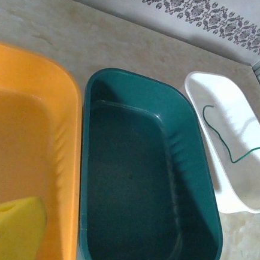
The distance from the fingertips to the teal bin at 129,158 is 23.5 centimetres.
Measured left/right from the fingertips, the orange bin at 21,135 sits 15.7 centimetres to the left.
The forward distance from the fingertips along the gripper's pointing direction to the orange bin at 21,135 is 15.7 centimetres.
